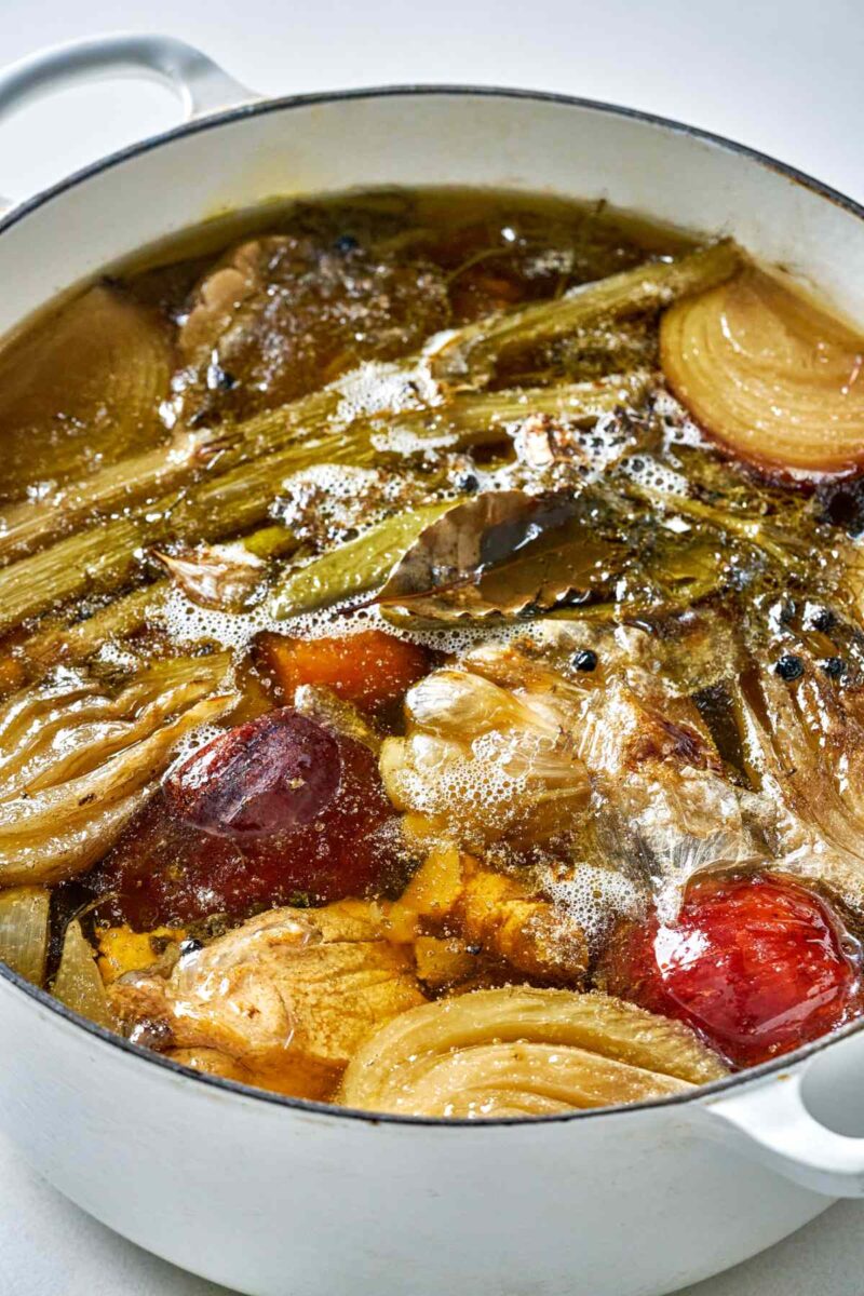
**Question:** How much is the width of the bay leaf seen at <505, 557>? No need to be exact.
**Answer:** 33 mm

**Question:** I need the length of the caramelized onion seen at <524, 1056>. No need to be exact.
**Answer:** 79 mm

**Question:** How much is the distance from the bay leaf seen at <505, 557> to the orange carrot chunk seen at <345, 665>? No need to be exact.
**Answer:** 54 mm

